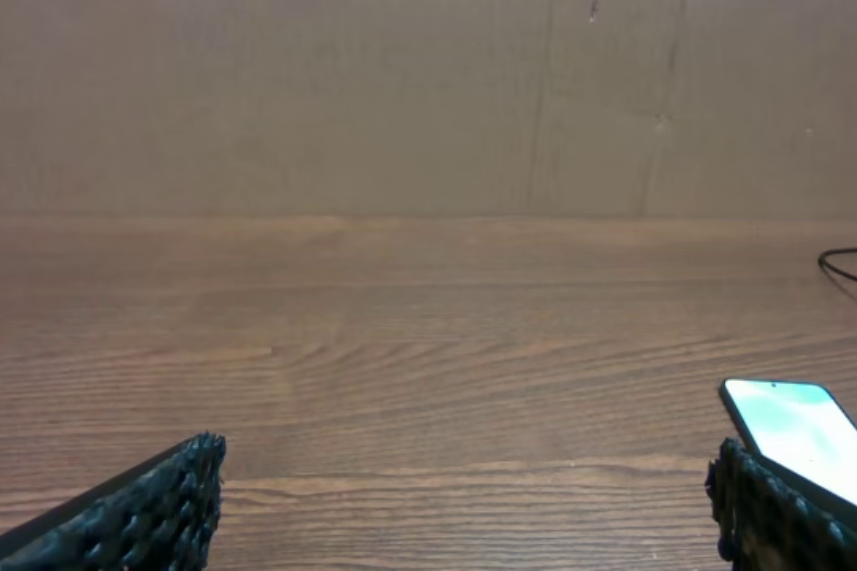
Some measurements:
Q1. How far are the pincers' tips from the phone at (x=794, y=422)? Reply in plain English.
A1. The phone at (x=794, y=422) lies roughly 0.322 m from the fingertips.

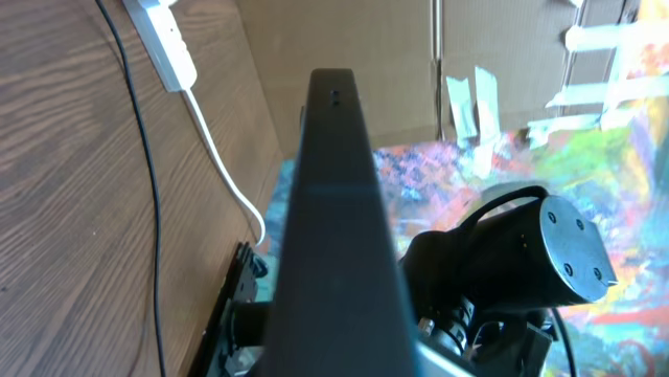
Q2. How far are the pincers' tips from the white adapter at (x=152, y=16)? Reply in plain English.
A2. The white adapter at (x=152, y=16) lies roughly 0.450 m from the fingertips.

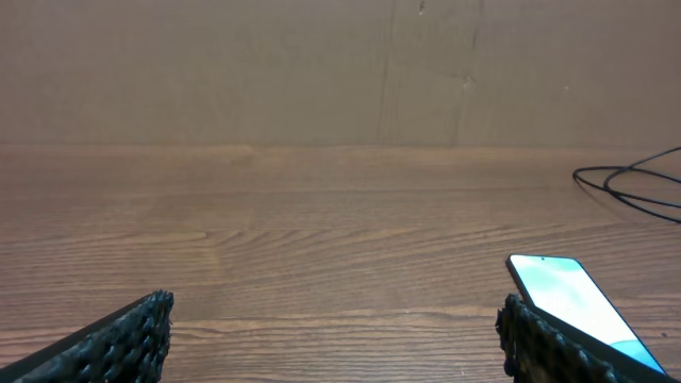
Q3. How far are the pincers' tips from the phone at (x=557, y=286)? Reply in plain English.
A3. The phone at (x=557, y=286) lies roughly 0.320 m from the fingertips.

